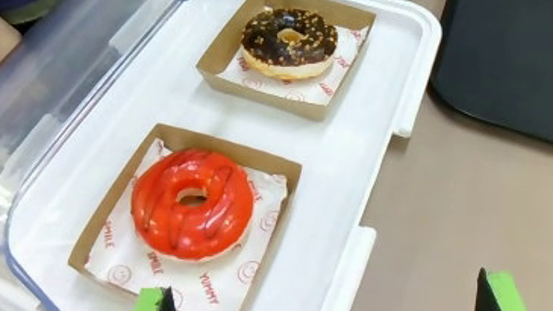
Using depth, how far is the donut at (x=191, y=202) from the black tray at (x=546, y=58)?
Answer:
About 0.409 metres.
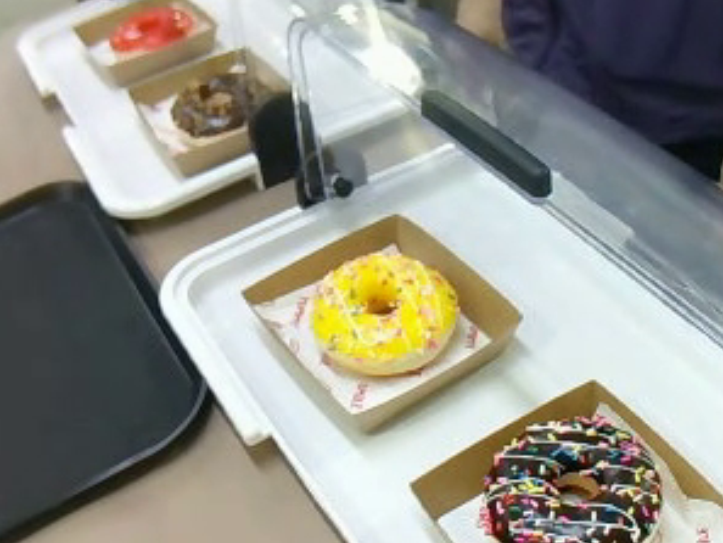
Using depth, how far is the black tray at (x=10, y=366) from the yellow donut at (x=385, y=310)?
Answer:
About 0.281 metres.
